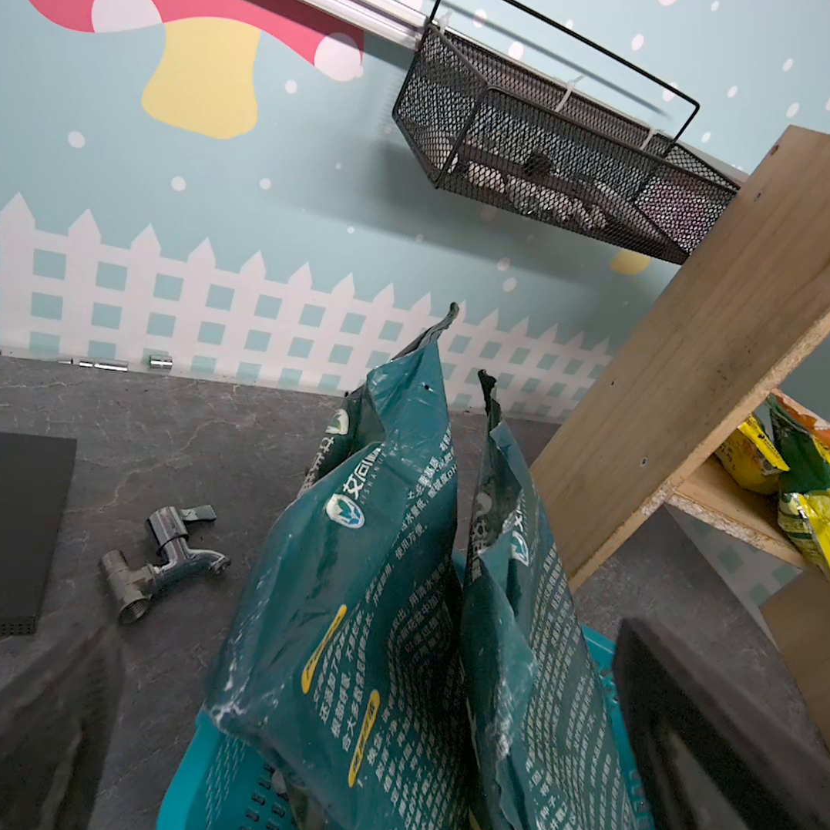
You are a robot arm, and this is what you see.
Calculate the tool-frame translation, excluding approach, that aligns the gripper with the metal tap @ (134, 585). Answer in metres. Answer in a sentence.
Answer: To line the gripper up with the metal tap @ (134, 585) in its own frame, it should move 0.176 m to the left and 0.243 m down.
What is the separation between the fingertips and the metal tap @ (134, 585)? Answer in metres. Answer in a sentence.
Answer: The distance from the fingertips to the metal tap @ (134, 585) is 0.376 m.
